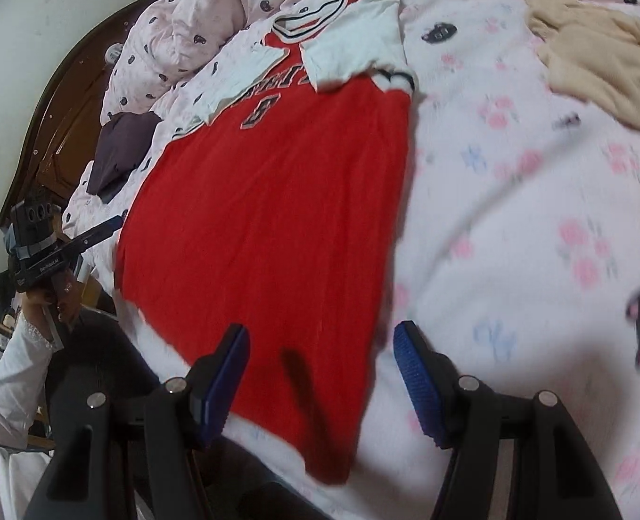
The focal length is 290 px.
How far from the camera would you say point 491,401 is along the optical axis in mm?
62

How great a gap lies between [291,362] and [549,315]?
11.4cm

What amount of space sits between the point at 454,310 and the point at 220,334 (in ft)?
0.434

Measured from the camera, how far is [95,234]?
0.268m

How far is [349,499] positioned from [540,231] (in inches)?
5.77

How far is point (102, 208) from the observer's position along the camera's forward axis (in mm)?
534

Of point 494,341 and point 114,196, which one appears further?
point 114,196

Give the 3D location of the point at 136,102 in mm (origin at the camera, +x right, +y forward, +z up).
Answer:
(-597, 708, 506)

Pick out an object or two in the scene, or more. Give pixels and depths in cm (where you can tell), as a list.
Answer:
- wooden headboard (59, 124)
- beige garment (612, 53)
- jersey (271, 199): 18.2 cm

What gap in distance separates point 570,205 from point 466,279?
2.30 inches

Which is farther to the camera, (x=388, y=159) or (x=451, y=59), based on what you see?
(x=451, y=59)

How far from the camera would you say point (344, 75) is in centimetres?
19.5

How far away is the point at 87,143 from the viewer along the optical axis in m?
1.049

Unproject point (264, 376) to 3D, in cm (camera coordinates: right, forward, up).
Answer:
(-2.9, 14.1, -6.0)

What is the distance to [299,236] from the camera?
0.159 meters

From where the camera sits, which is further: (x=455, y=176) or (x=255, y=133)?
(x=255, y=133)

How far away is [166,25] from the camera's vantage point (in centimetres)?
53.7

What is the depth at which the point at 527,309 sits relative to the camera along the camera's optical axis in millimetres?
87
